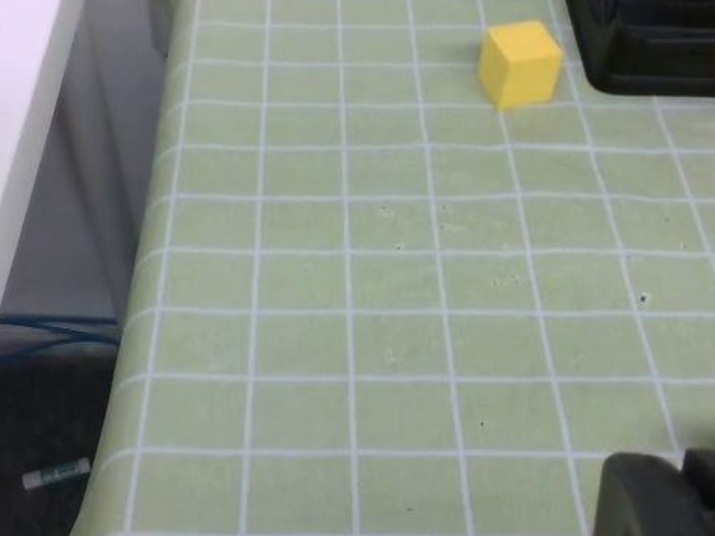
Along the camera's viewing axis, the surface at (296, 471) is 414 millimetres out.
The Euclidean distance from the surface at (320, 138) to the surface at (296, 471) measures 235 millimetres.
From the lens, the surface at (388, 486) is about 410 millimetres away.
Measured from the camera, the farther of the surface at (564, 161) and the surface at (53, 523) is the surface at (53, 523).
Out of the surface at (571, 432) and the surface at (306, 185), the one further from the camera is the surface at (306, 185).
